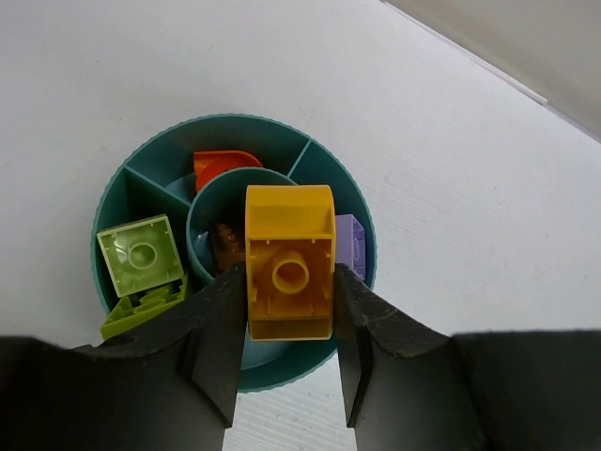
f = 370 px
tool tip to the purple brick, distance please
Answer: 5.6 cm
